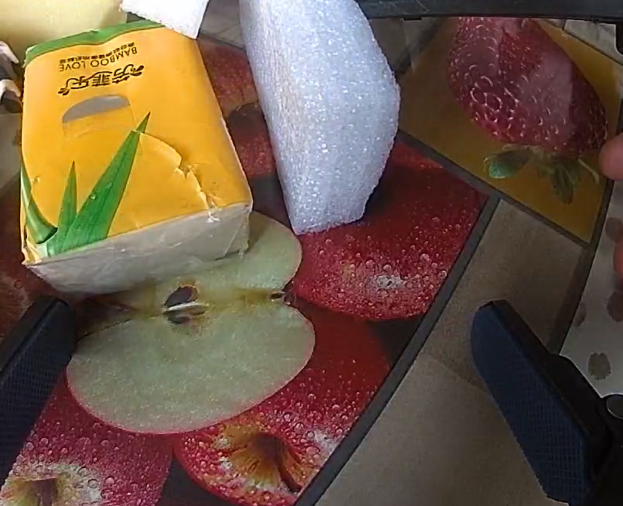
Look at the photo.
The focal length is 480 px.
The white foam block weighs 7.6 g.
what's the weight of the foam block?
7.6 g
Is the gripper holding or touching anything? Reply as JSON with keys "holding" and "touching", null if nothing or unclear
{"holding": null, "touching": null}
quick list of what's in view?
yellow pack, white foam pieces, fruit-print surface, gripper jaws
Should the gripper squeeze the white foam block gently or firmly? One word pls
Gently
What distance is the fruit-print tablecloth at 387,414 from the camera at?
Around 10.6 cm
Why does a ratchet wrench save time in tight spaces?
It turns the fastener one way and clicks freely back, so you don't have to lift it off and reset it each stroke.
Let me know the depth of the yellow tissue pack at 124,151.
Around 9.7 cm
